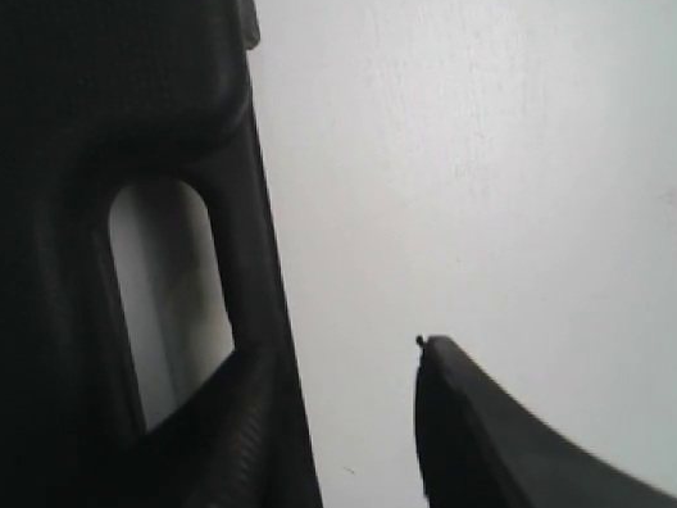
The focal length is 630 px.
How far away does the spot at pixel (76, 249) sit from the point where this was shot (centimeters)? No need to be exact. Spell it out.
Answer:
twelve centimetres
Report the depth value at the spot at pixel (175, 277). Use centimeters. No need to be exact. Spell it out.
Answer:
eighteen centimetres
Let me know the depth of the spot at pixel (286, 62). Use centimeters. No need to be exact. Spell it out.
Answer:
eighteen centimetres
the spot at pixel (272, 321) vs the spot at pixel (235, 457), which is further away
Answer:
the spot at pixel (272, 321)
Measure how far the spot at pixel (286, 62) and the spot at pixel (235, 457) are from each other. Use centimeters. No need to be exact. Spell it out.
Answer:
thirteen centimetres
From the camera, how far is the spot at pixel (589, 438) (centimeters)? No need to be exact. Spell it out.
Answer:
twenty-two centimetres
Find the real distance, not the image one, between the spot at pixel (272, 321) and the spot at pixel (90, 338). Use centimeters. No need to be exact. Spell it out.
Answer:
three centimetres
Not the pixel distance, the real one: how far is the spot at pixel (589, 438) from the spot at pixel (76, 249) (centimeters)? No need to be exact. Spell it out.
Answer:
eighteen centimetres
